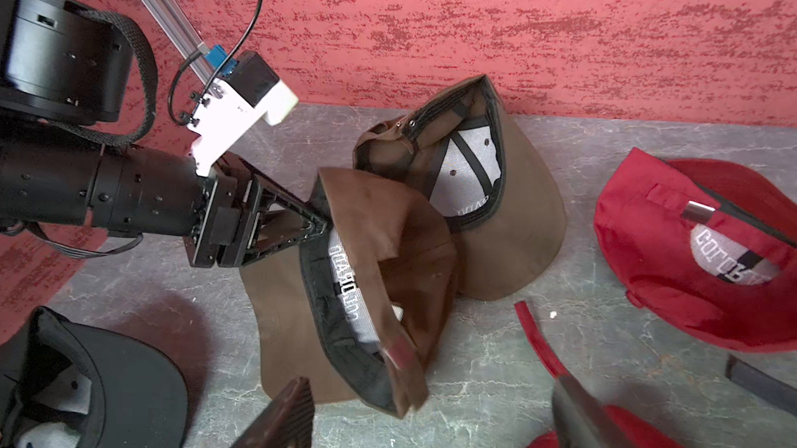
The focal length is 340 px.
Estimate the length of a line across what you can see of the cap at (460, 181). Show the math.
Real size ≈ 20.5 cm
Opposite edges: (414, 112), (528, 283)
Size in pixels = sqrt((528 - 414)^2 + (283 - 112)^2) = 206 px
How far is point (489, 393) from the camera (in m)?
0.302
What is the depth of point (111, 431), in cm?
31.5
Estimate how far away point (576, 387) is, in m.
0.087
